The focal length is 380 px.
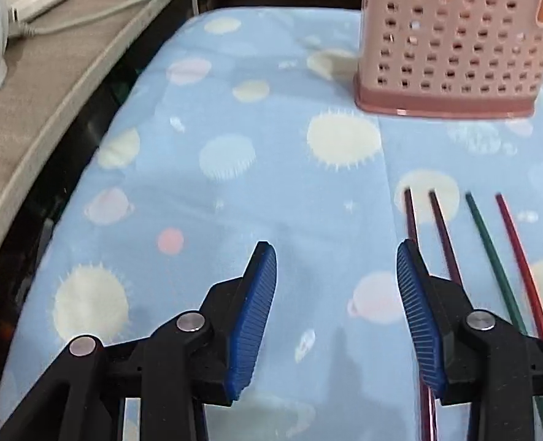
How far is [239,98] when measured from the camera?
0.340 meters

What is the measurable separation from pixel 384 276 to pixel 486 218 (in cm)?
9.3

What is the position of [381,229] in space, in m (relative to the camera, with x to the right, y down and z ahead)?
(0.075, 0.007, 0.254)

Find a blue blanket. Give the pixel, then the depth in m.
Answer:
(272, 146), 0.303 m

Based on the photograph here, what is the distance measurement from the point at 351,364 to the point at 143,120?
0.271 m

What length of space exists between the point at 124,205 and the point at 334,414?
0.686 ft

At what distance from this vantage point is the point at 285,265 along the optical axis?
0.809ft

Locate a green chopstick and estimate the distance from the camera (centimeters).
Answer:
(486, 244), 23.4 centimeters

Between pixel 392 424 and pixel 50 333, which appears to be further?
pixel 50 333

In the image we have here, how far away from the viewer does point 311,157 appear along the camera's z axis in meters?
0.294

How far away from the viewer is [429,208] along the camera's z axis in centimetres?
25.7

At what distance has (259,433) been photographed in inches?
7.52

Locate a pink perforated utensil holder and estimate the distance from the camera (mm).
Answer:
[456,42], 243 mm

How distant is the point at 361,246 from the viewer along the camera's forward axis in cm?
24.8

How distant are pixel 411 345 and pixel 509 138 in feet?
0.697

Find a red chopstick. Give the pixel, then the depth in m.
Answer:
(519, 255), 0.225 m

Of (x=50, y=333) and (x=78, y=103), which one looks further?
(x=78, y=103)

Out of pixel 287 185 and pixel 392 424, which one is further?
pixel 287 185

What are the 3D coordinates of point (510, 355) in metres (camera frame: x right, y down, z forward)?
(0.047, 0.030, 0.063)

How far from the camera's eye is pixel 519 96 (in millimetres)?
283

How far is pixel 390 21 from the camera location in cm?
24.8
